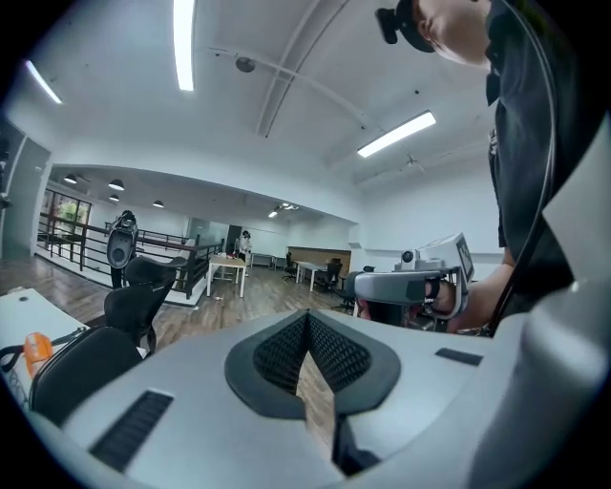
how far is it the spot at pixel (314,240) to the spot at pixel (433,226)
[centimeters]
413.0 centimeters
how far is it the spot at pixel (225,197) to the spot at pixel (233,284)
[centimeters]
369.3 centimeters
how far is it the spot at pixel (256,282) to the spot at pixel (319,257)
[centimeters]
238.7 centimeters
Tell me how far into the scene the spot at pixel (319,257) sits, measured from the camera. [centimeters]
530.3 centimeters
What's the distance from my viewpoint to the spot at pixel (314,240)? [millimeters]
5719 millimeters
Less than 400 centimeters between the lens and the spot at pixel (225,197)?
no
